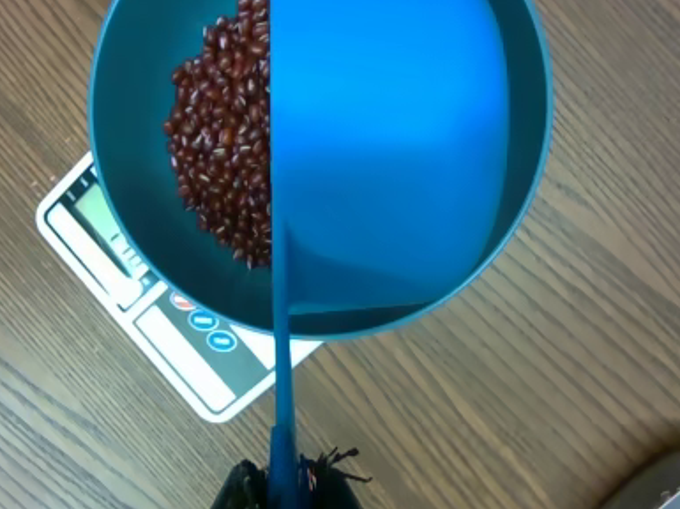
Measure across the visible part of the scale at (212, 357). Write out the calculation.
Real span ≈ 15.2 cm
Edges: (52, 190), (255, 397)
Apparent span = sqrt((255 - 52)^2 + (397 - 190)^2) = 290 px
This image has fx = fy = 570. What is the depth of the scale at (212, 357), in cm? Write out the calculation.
Depth = focal length * real span / apparent span = 570 * 15.2 / 290 = 29.9 cm
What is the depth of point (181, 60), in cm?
24.9
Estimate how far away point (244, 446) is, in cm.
32.0
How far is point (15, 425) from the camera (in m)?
0.327
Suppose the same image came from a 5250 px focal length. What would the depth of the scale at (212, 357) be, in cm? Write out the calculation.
Depth = focal length * real span / apparent span = 5250 * 15.2 / 290 = 275.2 cm
